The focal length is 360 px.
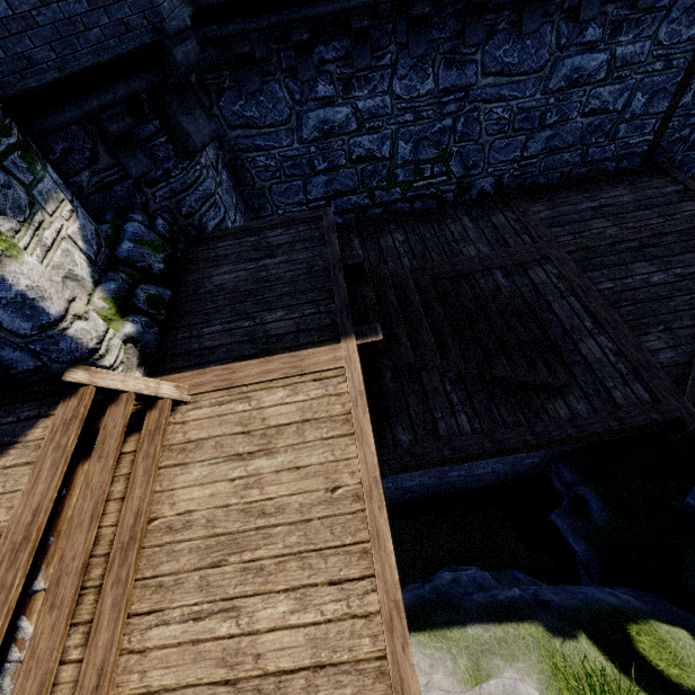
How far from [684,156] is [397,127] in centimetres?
729

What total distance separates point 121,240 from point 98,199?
796mm

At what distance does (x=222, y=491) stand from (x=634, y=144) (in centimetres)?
1108

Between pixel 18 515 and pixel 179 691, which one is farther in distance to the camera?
pixel 18 515

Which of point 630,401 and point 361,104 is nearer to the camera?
point 630,401

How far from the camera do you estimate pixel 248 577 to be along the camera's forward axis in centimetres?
279

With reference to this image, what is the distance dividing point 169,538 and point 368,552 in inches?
66.5

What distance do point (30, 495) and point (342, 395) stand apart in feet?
8.78

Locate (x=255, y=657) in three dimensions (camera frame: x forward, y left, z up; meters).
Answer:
(2.49, 0.64, -2.13)

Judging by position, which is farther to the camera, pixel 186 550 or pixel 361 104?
pixel 361 104

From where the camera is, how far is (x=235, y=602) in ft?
8.88

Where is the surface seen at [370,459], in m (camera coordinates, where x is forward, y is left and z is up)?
(3.19, -0.20, -0.98)

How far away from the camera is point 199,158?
592cm

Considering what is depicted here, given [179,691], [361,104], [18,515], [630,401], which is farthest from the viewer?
[361,104]

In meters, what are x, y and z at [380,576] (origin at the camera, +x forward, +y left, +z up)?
(2.65, -0.24, -1.67)

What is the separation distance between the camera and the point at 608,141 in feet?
27.0

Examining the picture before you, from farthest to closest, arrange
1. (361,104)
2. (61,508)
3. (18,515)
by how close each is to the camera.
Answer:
(361,104) > (61,508) > (18,515)

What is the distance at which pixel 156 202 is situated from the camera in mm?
5411

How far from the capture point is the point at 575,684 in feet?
12.5

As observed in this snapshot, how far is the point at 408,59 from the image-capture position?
655cm

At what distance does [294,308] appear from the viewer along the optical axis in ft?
14.9

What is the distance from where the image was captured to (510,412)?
17.8ft

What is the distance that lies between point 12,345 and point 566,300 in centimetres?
784
